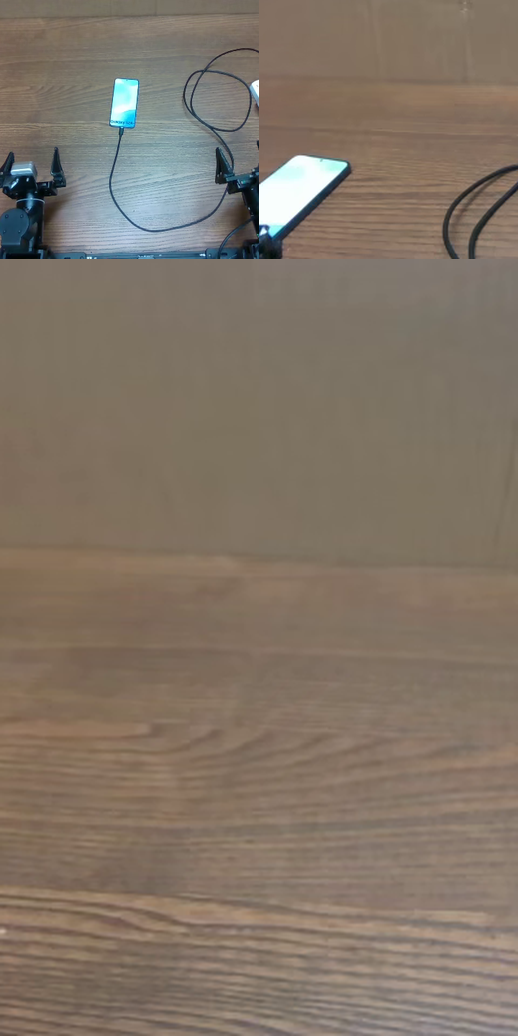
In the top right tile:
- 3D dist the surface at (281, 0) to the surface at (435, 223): 49.4 centimeters
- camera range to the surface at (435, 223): 38.3 centimeters
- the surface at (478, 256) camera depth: 33.7 centimeters
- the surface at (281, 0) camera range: 72.2 centimeters
